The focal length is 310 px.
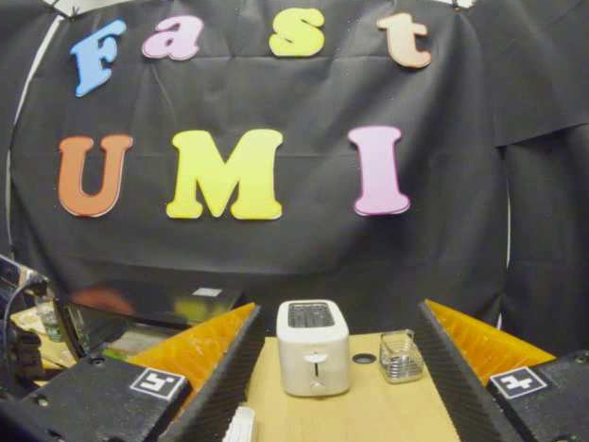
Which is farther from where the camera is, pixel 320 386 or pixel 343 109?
pixel 343 109

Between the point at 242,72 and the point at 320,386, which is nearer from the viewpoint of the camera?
the point at 320,386

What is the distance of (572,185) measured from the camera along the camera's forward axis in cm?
54.0

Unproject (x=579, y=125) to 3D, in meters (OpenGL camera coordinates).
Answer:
(0.719, 0.254, -0.477)

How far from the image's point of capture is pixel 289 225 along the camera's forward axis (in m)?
0.895

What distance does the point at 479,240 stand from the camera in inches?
33.58

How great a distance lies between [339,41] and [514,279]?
1.133 meters

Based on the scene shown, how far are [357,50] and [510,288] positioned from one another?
108.5 cm

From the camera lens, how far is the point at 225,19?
0.897 meters

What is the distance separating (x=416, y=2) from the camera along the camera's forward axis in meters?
0.885

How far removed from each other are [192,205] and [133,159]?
0.890 feet

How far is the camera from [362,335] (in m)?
0.852

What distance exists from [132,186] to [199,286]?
1.351 feet

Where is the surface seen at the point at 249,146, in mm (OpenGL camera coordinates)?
(-144, 259, -909)

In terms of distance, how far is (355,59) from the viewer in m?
0.893

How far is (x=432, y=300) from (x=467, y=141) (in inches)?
24.01

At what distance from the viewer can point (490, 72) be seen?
817 mm

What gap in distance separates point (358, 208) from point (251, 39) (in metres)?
0.782

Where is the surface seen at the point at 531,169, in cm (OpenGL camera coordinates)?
(71.3, 15.6, -70.1)

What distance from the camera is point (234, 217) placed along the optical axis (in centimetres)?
89.8

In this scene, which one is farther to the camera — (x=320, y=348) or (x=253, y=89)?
(x=253, y=89)
